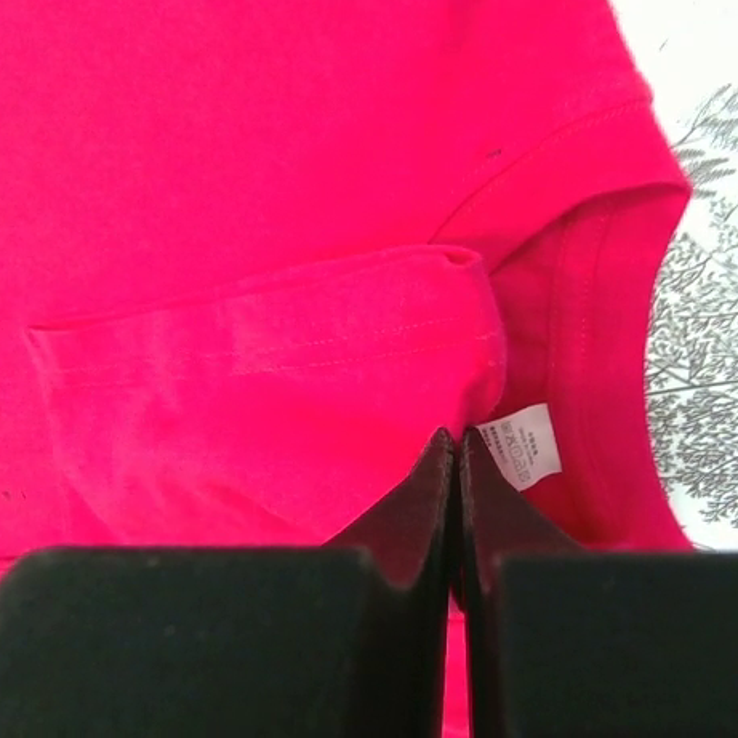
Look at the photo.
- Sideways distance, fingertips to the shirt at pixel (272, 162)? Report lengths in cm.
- Probably 5.4 cm left.
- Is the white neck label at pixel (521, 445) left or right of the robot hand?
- Right, no doubt.
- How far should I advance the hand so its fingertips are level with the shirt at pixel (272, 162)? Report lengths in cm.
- 7.8 cm or so.
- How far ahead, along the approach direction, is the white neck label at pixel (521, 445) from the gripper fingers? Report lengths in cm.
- 2.0 cm more.
